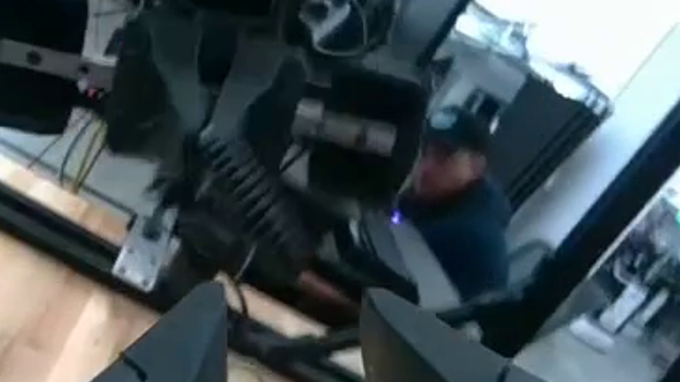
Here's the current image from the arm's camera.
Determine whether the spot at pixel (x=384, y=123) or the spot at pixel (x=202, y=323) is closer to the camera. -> The spot at pixel (x=202, y=323)
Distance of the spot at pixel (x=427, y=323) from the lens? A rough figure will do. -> 0.09 meters
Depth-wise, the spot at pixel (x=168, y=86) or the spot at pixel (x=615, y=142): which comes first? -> The spot at pixel (x=168, y=86)
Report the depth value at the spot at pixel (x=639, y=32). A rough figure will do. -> 3.39 meters
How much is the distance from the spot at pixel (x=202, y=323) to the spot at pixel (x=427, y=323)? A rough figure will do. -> 0.03 meters
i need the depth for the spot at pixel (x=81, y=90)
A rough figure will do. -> 0.25 meters
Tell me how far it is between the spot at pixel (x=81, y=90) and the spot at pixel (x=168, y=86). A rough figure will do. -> 0.05 meters
